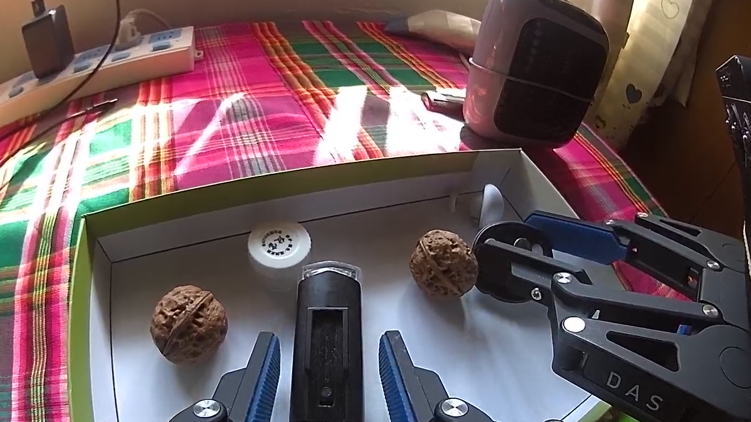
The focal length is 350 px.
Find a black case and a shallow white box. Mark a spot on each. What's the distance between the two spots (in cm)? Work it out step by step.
Black case: at (325, 353), depth ≈ 11.6 cm
Shallow white box: at (103, 298), depth ≈ 12.8 cm
Difference across the image ≈ 9.8 cm
Depth difference = 12.8 - 11.6 = 1.2 cm
Straight-line distance = √(difference across the image² + depth difference²) = √(9.8² + 1.2²) = 9.9 cm
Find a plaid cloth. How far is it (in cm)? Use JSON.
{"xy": [227, 105], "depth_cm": 23.1}
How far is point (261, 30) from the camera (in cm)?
35.0
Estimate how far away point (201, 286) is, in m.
0.15
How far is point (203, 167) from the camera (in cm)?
19.2
